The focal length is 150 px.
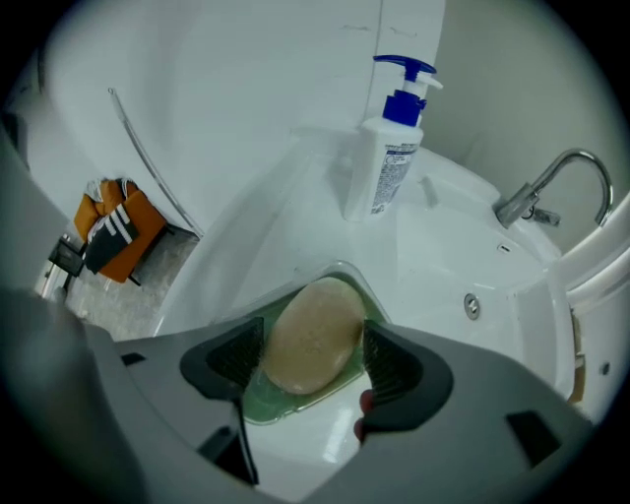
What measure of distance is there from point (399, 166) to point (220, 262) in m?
0.196

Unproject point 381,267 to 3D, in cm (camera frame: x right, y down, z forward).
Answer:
(7.3, 1.9, 15.4)

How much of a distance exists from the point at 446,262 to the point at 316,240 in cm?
18.0

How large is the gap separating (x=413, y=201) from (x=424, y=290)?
0.145 metres

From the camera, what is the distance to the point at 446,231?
0.625 ft

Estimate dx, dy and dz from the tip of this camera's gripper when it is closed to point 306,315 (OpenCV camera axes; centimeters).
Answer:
(0.3, -1.5, -2.4)

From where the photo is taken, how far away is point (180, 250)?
1.489 metres

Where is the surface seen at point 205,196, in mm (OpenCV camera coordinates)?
(-493, -243, 565)

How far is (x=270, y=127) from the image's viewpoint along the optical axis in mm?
268

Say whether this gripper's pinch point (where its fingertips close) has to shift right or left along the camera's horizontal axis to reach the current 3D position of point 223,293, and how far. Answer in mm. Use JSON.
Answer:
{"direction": "left", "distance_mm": 81}

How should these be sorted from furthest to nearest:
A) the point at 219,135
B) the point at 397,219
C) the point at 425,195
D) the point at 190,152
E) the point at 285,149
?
the point at 190,152
the point at 219,135
the point at 285,149
the point at 425,195
the point at 397,219

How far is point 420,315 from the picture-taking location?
0.131 meters

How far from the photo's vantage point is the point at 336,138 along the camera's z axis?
235 millimetres

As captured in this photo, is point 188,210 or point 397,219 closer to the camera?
point 397,219

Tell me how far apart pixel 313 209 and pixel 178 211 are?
122.7cm

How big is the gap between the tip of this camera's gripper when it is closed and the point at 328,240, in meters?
0.091

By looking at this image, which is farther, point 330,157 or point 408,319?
point 330,157

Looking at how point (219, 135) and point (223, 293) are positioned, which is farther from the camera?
point (219, 135)

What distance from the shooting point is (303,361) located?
7.2 cm

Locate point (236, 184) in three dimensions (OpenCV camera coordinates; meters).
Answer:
(-0.263, -0.223, 0.449)

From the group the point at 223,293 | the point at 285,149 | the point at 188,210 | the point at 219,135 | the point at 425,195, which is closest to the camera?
the point at 223,293

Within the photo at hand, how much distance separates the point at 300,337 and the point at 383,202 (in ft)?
0.498

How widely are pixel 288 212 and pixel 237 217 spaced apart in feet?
0.207

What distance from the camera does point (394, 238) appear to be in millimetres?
173

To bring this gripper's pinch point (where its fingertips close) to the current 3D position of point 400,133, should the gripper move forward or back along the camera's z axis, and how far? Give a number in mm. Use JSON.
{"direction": "back", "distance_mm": 18}

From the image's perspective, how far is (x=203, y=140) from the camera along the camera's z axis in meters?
0.319

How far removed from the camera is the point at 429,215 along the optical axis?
0.654 ft
